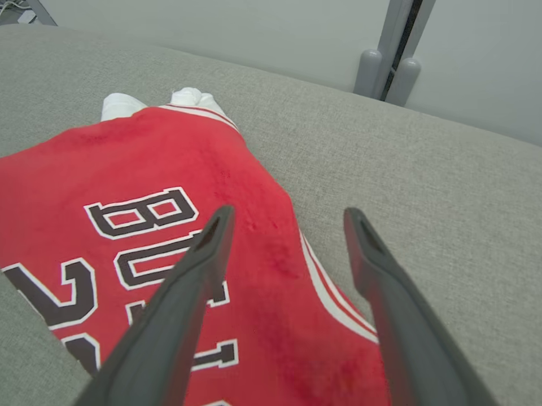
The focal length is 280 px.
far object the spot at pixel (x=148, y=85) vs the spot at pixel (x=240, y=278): The spot at pixel (x=148, y=85)
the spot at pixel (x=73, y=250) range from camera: 18.0 cm
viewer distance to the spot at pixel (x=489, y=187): 21.3 cm
